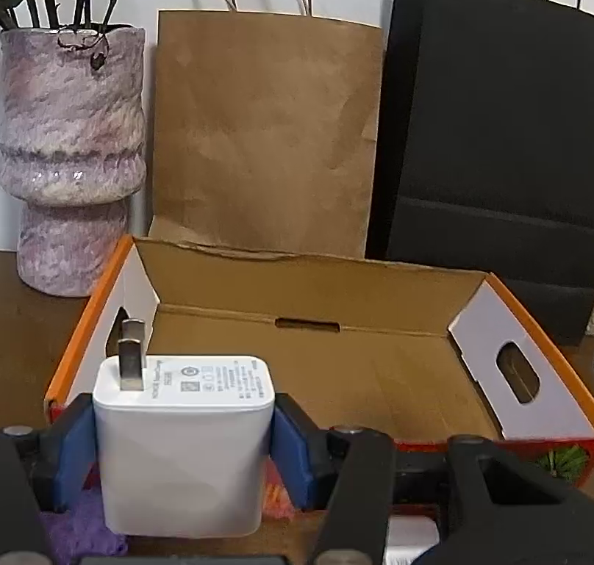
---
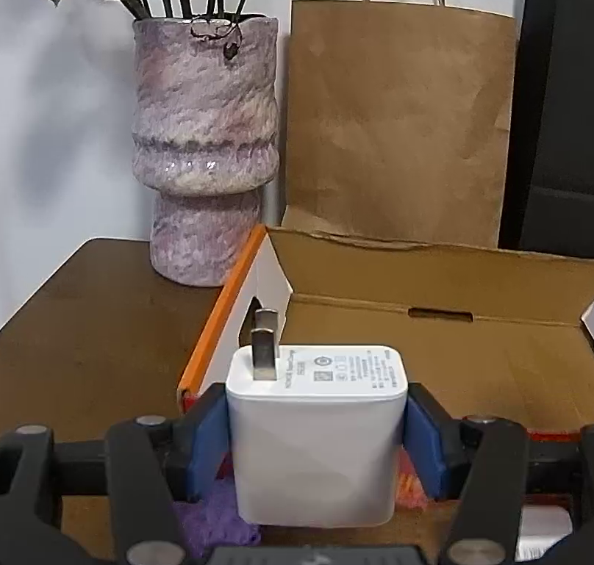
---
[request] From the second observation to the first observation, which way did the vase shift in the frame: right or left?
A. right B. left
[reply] B.
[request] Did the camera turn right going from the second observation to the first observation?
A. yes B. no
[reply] A.
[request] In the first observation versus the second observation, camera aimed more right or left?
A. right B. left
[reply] A.
